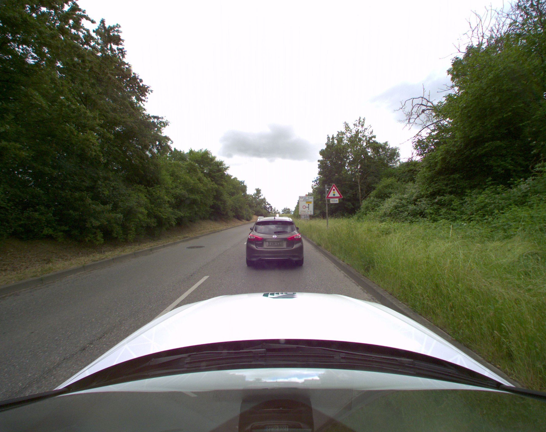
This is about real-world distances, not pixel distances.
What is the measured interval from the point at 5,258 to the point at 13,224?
1.74 metres

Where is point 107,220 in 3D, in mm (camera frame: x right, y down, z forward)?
(-6987, 231, 8427)

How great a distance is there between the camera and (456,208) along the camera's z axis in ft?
37.3

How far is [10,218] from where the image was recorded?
6194 millimetres

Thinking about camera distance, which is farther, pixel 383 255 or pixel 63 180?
pixel 63 180

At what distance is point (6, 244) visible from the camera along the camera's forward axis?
5781 mm

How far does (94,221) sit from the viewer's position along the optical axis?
25.9ft

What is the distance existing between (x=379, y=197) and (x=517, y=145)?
12335 mm

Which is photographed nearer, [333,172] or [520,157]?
[520,157]

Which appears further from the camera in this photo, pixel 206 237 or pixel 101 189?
pixel 206 237

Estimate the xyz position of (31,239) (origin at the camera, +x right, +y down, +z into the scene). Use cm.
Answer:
(-812, 80, 678)

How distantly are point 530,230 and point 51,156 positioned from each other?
1447cm

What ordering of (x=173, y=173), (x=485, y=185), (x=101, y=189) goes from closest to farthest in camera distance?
(x=101, y=189) < (x=485, y=185) < (x=173, y=173)

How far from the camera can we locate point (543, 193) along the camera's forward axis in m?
7.39

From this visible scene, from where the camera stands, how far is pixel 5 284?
4284 mm

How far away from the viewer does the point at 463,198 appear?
462 inches

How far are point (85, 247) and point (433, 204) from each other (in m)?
17.8

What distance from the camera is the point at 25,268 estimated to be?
5.47 metres

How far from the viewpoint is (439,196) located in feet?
41.2

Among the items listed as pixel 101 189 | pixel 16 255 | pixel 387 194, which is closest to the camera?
pixel 16 255

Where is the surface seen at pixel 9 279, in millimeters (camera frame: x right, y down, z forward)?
(-5946, 1414, 4540)

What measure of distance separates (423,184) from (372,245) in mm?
12847

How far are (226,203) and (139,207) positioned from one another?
18.3m
